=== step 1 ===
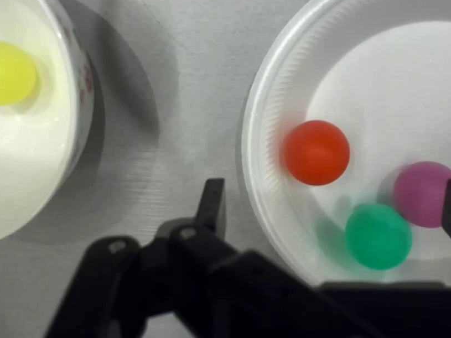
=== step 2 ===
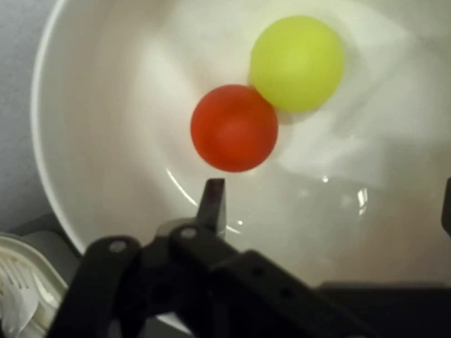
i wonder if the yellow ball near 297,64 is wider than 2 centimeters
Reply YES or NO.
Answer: YES
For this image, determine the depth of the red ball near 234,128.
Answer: 17.3 centimeters
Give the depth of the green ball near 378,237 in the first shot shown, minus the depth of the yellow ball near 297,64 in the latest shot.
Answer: 6.3 centimeters
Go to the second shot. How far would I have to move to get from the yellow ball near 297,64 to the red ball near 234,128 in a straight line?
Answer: 3.8 centimeters
